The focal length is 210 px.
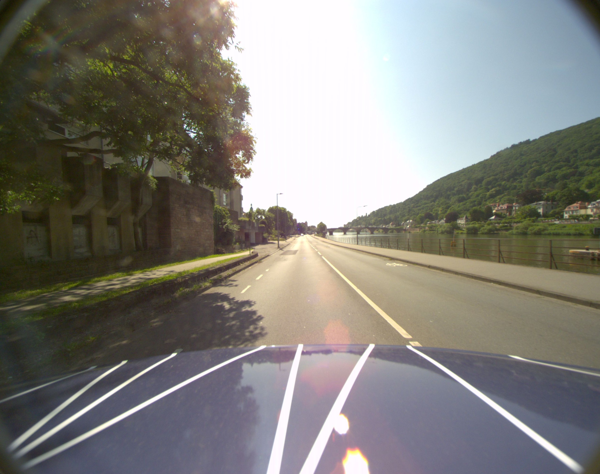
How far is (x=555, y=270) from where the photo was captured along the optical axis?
7336 mm

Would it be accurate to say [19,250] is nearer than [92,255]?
Yes

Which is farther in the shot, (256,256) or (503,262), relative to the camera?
(256,256)

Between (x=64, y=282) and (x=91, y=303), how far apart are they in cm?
354

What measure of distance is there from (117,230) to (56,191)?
4425 mm

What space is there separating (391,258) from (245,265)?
32.1ft

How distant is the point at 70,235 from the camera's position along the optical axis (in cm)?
796

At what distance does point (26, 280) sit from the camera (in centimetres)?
591

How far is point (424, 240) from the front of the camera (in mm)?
14814

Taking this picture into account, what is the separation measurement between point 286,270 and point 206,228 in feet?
31.4

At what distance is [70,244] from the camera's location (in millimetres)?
7928

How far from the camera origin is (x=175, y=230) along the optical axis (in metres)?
12.8

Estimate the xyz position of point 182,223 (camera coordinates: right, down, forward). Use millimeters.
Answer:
(-7630, -1039, 13556)

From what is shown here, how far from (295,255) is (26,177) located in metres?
15.4

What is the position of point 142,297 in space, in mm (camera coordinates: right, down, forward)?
(-3696, 1339, 4904)

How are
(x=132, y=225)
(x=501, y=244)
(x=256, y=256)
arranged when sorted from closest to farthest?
(x=501, y=244), (x=132, y=225), (x=256, y=256)

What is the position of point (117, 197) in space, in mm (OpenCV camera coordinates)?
(-8111, -1861, 9308)

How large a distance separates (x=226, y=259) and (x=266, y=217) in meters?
38.7

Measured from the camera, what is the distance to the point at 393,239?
797 inches

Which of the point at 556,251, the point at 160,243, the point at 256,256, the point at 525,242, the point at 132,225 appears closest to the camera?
the point at 556,251

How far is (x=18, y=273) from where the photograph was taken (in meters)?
5.76

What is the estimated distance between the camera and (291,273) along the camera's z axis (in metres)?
9.72

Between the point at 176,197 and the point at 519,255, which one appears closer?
the point at 519,255
